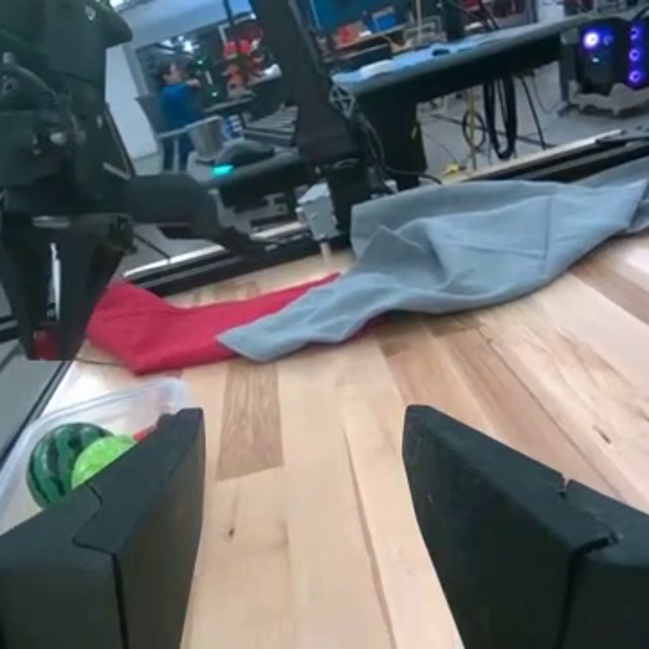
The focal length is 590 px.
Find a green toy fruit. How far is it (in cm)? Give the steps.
Position in the image: (71, 438)
Edges: (33, 496), (84, 424)
Size in the image = √((84 − 33)² + (496 − 424)²) = 88 px
Real size ≈ 5.2 cm
Distance = focal length × real size ÷ size in the image = 590 × 5.2 ÷ 88 = 34.9 cm
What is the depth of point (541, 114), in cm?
484.6
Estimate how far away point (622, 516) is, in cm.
6.5
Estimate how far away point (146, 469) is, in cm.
7.9
